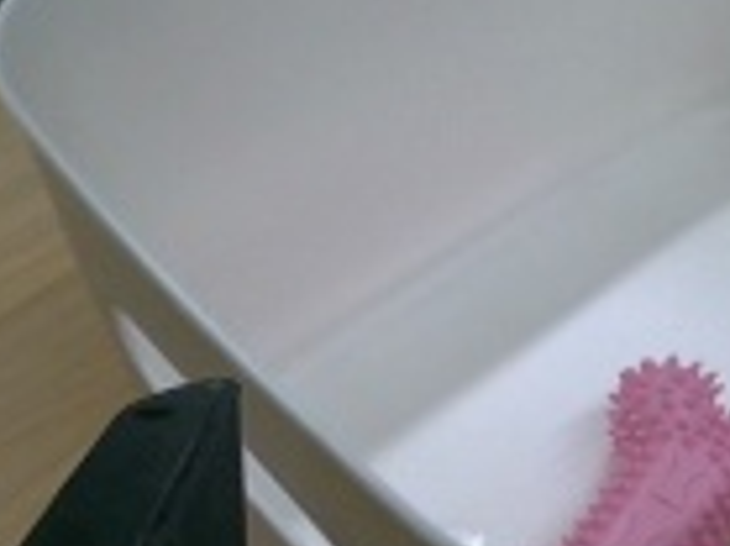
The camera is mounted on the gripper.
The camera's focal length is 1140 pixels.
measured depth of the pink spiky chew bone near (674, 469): 0.269 meters.
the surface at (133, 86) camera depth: 0.257 meters.
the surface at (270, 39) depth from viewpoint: 0.278 meters.
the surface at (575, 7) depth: 0.347 meters.
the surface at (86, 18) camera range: 0.241 meters.
